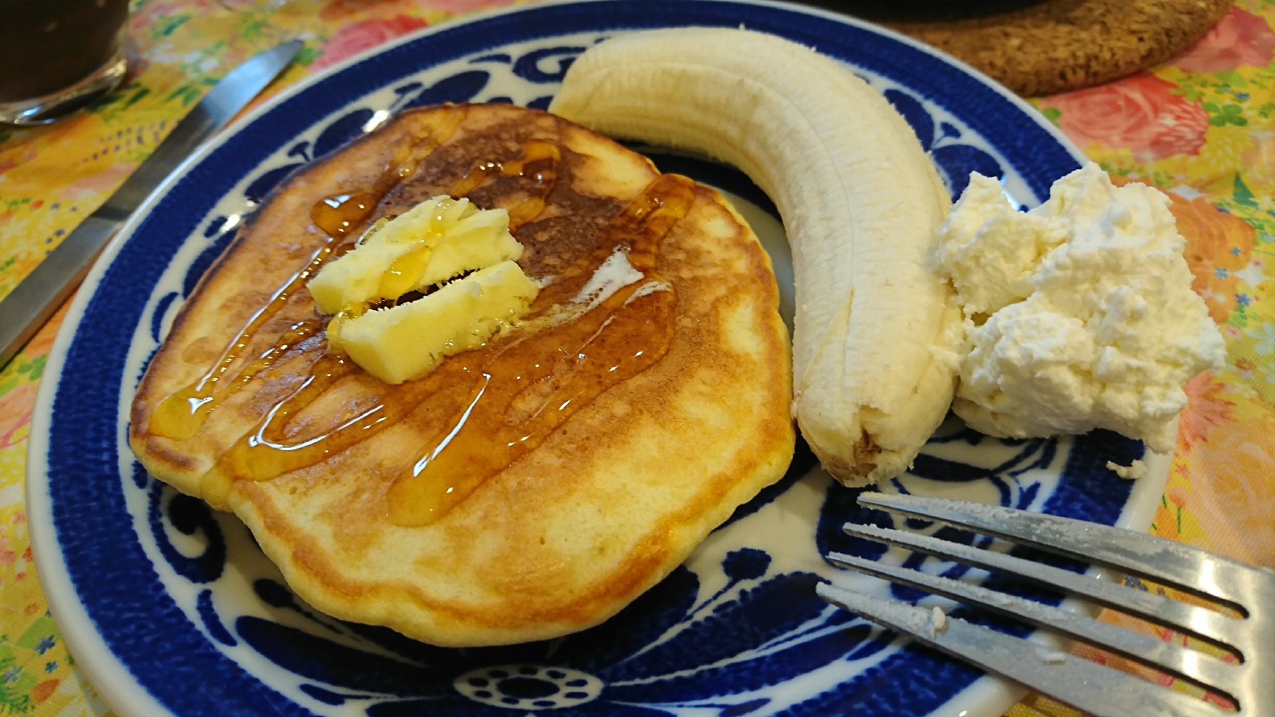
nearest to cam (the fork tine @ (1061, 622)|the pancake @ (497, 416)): The fork tine
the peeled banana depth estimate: 19.0 cm
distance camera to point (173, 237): 20.8 cm
